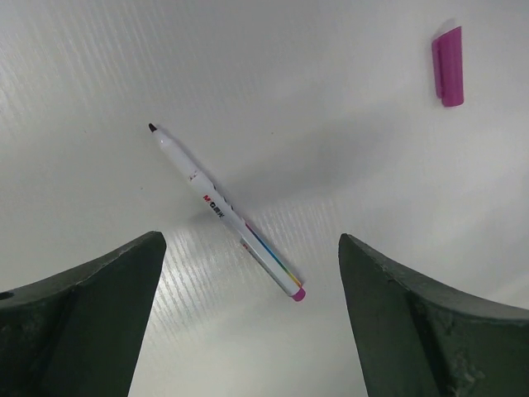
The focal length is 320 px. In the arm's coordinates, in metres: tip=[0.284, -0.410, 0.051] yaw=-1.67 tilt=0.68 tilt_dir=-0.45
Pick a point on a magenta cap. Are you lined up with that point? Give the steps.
Magenta cap: at (447, 49)
Spot straight below the gripper: (248, 217)
Offset right in the picture ≈ 0.112 m
Offset up in the picture ≈ 0.093 m
Picture right, in the arm's axes = (cos(yaw), sin(yaw)) = (cos(-1.67), sin(-1.67)) = (-0.099, -0.995)
Picture up, in the arm's axes = (-sin(yaw), cos(yaw)) = (0.995, -0.099)
Move = offset right × picture right + offset up × picture up = 0.112 × (-0.099, -0.995) + 0.093 × (0.995, -0.099) = (0.081, -0.121) m
Target = tip + move = (0.284, -0.410) + (0.081, -0.121) = (0.365, -0.531) m
Distance to move = √(0.081² + (-0.121)²) = 0.146 m
Lined up (within 0.02 m)? 0.146 ≥ 0.02, so no
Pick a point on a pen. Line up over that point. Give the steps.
Pen: at (254, 244)
Spot straight below the gripper: (248, 217)
Offset right in the picture ≈ 0.004 m
Offset up in the picture ≈ -0.016 m
Picture right, in the arm's axes = (cos(yaw), sin(yaw)) = (cos(-1.67), sin(-1.67)) = (-0.099, -0.995)
Picture up, in the arm's axes = (-sin(yaw), cos(yaw)) = (0.995, -0.099)
Move = offset right × picture right + offset up × picture up = 0.004 × (-0.099, -0.995) + (-0.016) × (0.995, -0.099) = (-0.016, -0.002) m
Target = tip + move = (0.284, -0.410) + (-0.016, -0.002) = (0.268, -0.412) m
Distance to move = √((-0.016)² + (-0.002)²) = 0.016 m
Lined up already (within 0.02 m)? 0.016 < 0.02, so yes
